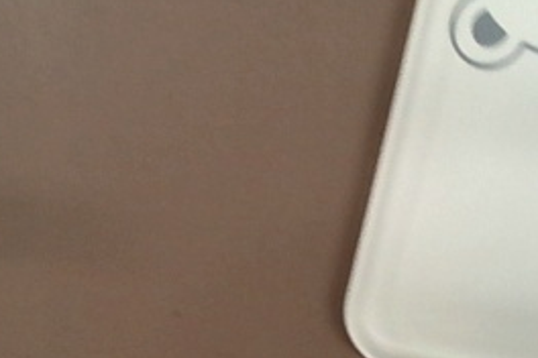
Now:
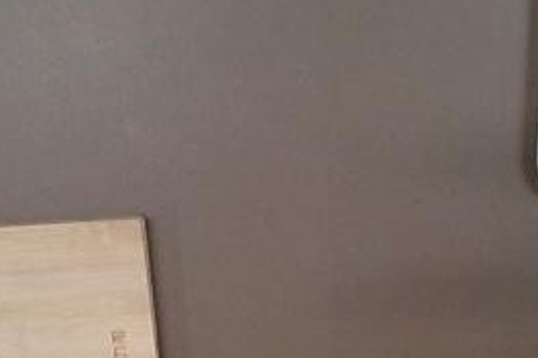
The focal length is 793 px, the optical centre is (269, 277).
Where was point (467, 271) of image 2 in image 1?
out of view
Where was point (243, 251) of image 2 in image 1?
out of view
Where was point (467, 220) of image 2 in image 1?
[240, 354]
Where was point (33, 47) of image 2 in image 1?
out of view
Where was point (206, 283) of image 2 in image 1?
out of view
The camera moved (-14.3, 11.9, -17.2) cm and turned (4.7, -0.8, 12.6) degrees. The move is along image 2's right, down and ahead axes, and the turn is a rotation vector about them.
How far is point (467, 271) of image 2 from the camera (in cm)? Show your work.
Same point in image 1: out of view, so can't triangulate
Depth ≈ 59.6 cm
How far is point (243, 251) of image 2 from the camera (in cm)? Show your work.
Same point in image 1: out of view, so can't triangulate
Depth ≈ 59.3 cm
